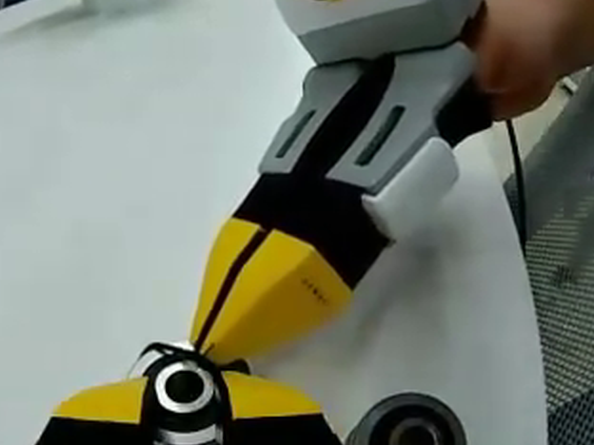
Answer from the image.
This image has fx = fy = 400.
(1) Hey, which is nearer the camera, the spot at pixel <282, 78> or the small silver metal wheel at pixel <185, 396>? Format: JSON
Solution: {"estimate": "small silver metal wheel at pixel <185, 396>"}
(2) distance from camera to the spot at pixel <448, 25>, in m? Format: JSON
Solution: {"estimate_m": 0.118}
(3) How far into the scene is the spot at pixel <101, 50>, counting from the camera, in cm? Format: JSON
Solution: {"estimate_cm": 44.3}
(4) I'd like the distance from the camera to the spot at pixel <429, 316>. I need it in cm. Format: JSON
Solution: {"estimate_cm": 17.9}
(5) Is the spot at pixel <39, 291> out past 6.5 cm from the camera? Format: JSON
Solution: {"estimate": true}
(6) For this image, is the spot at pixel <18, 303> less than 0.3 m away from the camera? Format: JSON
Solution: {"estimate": true}
